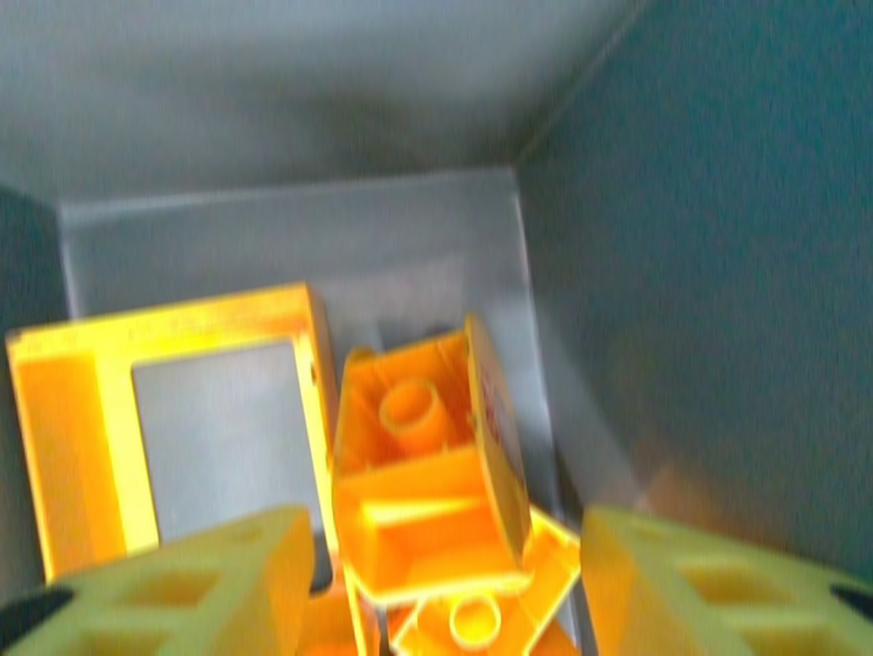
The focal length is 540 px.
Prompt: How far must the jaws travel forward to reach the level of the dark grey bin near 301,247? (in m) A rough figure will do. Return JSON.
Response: {"answer_m": 0.08}

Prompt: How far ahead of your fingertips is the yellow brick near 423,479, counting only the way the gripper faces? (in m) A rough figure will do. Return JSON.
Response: {"answer_m": 0.01}

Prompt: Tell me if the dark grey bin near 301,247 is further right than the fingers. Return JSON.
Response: {"answer": false}

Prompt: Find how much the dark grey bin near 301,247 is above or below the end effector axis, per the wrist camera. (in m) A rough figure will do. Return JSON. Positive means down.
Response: {"down_m": -0.03}

